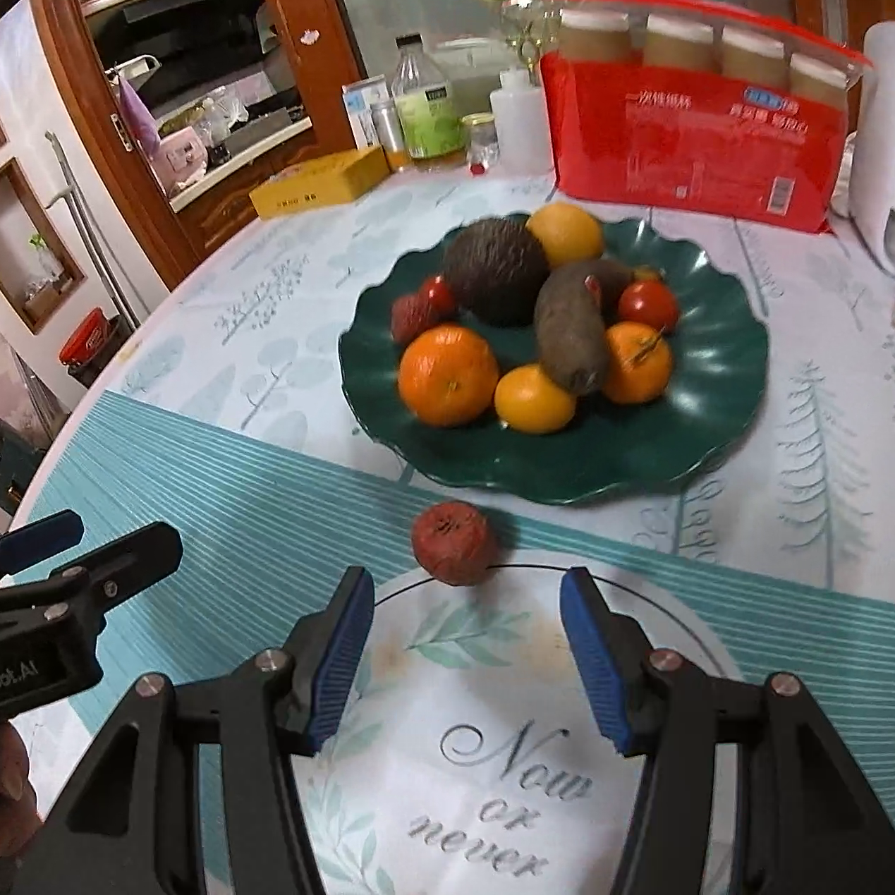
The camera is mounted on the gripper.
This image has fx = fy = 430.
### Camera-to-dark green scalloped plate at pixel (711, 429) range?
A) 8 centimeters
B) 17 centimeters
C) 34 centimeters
B) 17 centimeters

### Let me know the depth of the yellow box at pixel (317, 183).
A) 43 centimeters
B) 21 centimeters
A) 43 centimeters

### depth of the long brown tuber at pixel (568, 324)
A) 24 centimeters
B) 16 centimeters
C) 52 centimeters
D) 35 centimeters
B) 16 centimeters

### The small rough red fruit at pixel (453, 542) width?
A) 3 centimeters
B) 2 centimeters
A) 3 centimeters

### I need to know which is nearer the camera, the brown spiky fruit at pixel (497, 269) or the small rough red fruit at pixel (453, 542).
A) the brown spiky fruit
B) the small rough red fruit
B) the small rough red fruit

